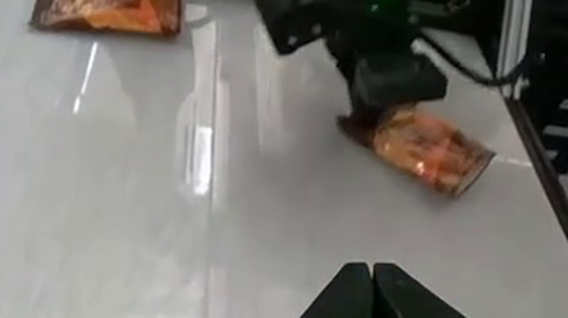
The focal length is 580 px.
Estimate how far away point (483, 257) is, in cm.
42.6
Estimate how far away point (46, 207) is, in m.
0.365
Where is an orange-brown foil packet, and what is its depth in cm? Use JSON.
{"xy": [76, 7], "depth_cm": 49.9}
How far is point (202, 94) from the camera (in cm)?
47.1
